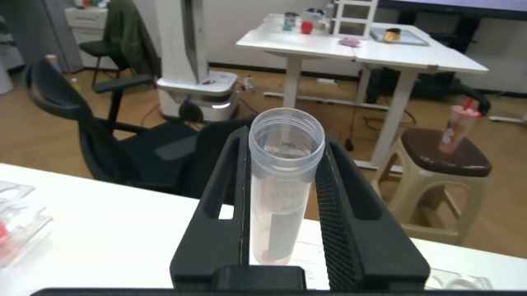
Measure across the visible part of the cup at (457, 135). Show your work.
True size: about 18.3 cm
Opposite edges: (452, 153), (467, 108)
Size in pixels = sqrt((467 - 452)^2 + (153 - 108)^2) = 47 px
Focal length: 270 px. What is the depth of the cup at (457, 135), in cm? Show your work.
Distance = focal length * true size / size in pixels = 270 * 18.3 / 47 = 105.1 cm
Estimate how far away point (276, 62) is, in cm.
309.9
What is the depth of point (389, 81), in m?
2.62
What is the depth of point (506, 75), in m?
2.72
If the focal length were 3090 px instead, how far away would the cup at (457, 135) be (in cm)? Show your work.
Distance = focal length * true size / size in pixels = 3090 * 18.3 / 47 = 1203.1 cm
